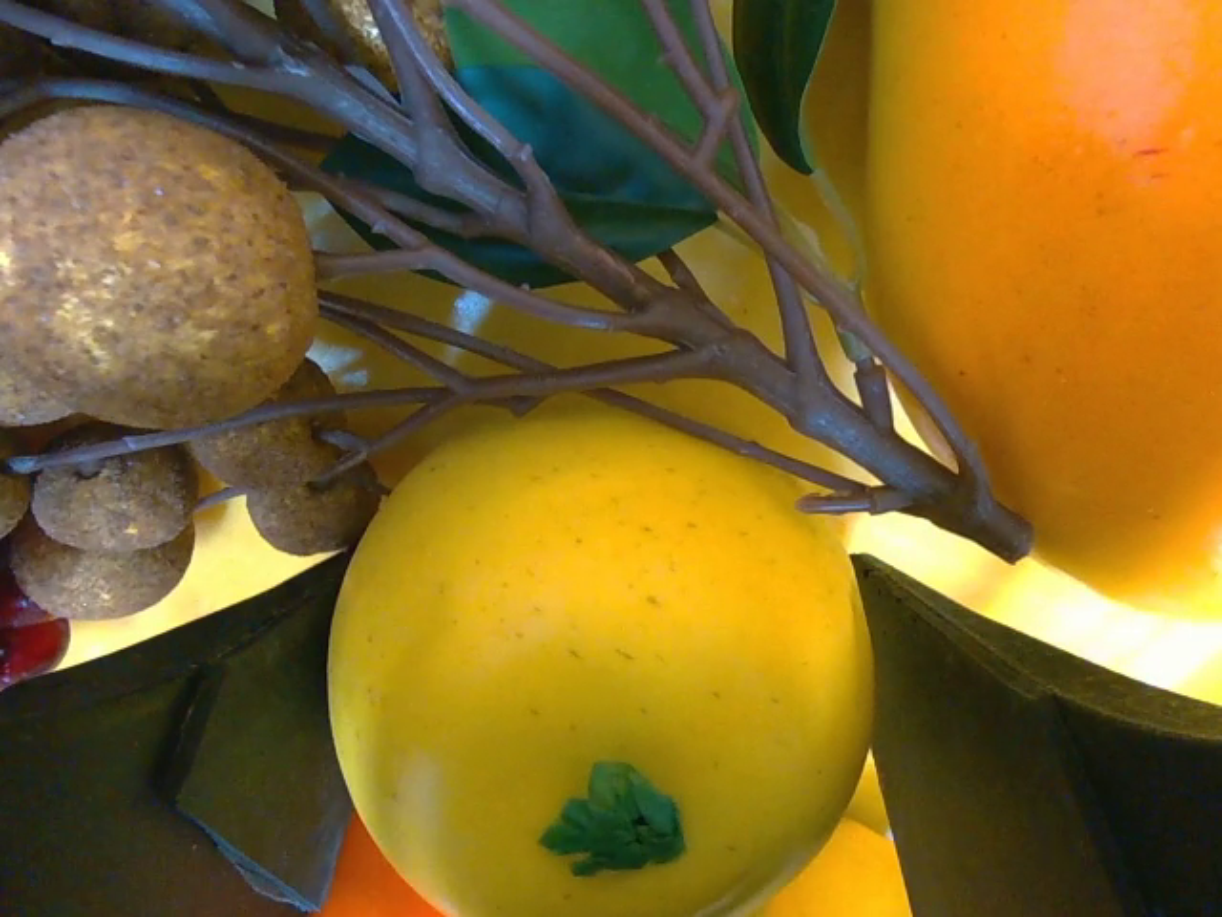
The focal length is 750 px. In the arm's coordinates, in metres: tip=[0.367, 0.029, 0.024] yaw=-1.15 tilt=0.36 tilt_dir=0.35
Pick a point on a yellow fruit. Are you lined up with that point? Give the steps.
Yellow fruit: pixel (583, 587)
Going straight down, the gripper lands at: (618, 557)
Error right in the image ≈ -0.004 m
Error up in the image ≈ 0.035 m, after correcting for the viewing angle (in raw pixels, the point is below the landing spot)
Image right, in the arm's axes = (cos(yaw), sin(yaw)) = (cos(-1.15), sin(-1.15)) = (0.408, -0.913)
Image up, in the arm's axes = (-sin(yaw), cos(yaw)) = (0.913, 0.408)
Move = error right × image right + error up × image up = -0.004 × (0.408, -0.913) + 0.035 × (0.913, 0.408) = (0.030, 0.018) m
New position = tip + move = (0.367, 0.029) + (0.030, 0.018) = (0.397, 0.047) m
Distance to move = √(0.030² + 0.018²) = 0.035 m
Lined up (within 0.02 m)? 0.035 ≥ 0.02, so no
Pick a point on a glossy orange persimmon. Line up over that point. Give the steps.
Glossy orange persimmon: pixel (1045, 163)
Going straight down, the gripper lands at: (618, 557)
Error right in the image ≈ 0.038 m
Error up in the image ≈ 0.080 m
Image right, in the arm's axes = (cos(yaw), sin(yaw)) = (cos(-1.15), sin(-1.15)) = (0.408, -0.913)
Image up, in the arm's axes = (-sin(yaw), cos(yaw)) = (0.913, 0.408)
Move = error right × image right + error up × image up = 0.038 × (0.408, -0.913) + 0.080 × (0.913, 0.408) = (0.089, -0.002) m
New position = tip + move = (0.367, 0.029) + (0.089, -0.002) = (0.456, 0.027) m
Distance to move = √(0.089² + (-0.002)²) = 0.089 m
Lined up before moving (within 0.02 m)? 0.089 ≥ 0.02, so no
